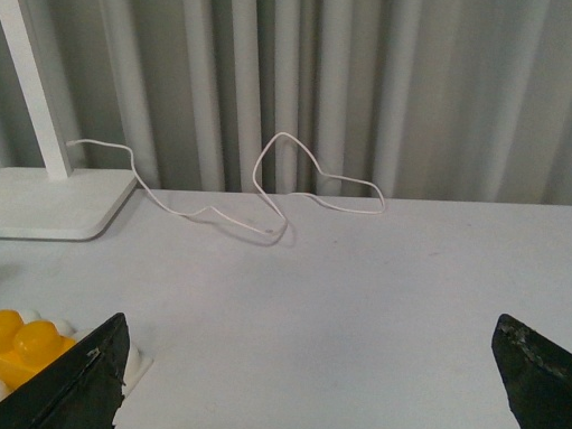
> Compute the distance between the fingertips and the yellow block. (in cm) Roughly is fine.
26 cm
